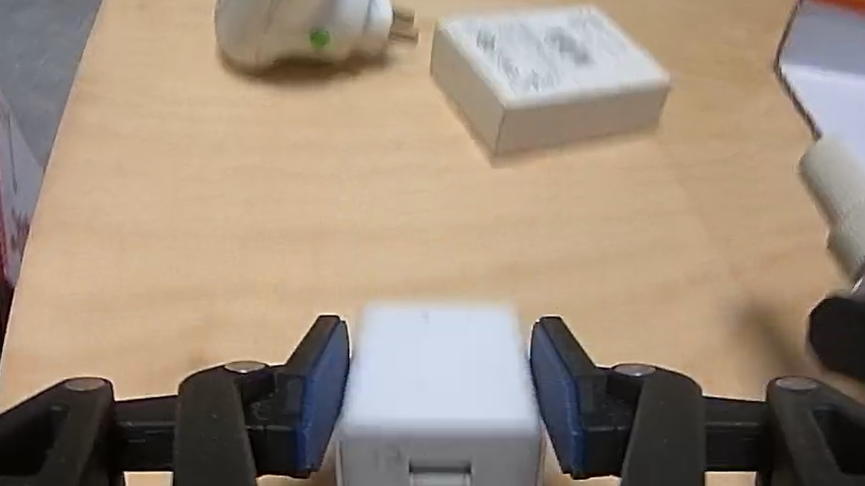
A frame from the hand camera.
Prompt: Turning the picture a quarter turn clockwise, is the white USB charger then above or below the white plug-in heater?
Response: below

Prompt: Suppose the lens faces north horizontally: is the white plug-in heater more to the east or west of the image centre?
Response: west

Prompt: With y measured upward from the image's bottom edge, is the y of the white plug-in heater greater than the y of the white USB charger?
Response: yes

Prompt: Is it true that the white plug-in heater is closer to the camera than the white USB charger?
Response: no

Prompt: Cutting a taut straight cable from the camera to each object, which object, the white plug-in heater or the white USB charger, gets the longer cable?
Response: the white plug-in heater

